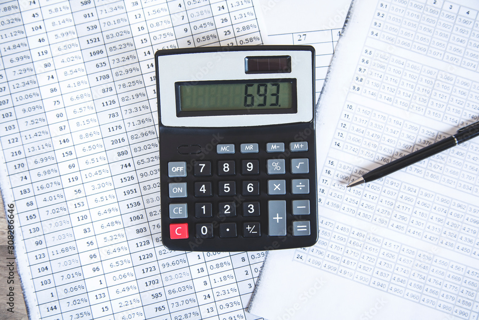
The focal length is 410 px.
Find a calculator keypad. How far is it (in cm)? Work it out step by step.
Position in the image: (242, 197)
Endpoints: (163, 206), (315, 187)
Size in pixels = √((315 − 163)² + (206 − 187)²) = 153 px
Physical size ≈ 10.7 cm
Distance = focal length × physical size / size in pixels = 410 × 10.7 / 153 = 28.7 cm
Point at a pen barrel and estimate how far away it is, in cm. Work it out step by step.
Position in the image: (410, 159)
Endpoints: (364, 179), (455, 139)
Size in pixels = √((455 − 364)² + (179 − 139)²) = 99 px
Physical size ≈ 7.5 cm
Distance = focal length × physical size / size in pixels = 410 × 7.5 / 99 = 31.1 cm
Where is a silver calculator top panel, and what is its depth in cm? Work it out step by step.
Position in the image: (229, 72)
Endpoints: (158, 82), (312, 85)
Size in pixels = √((312 − 158)² + (85 − 82)²) = 154 px
Physical size ≈ 10.7 cm
Distance = focal length × physical size / size in pixels = 410 × 10.7 / 154 = 28.5 cm
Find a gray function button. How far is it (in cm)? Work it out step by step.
Position in the image: (277, 218)
Endpoints: (276, 235), (277, 200)
Size in pixels = √((277 − 276)² + (235 − 200)²) = 35 px
Physical size ≈ 2.5 cm
Distance = focal length × physical size / size in pixels = 410 × 2.5 / 35 = 29.3 cm
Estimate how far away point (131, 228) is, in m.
0.311
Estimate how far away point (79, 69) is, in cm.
31.7
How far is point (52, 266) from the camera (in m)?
0.310
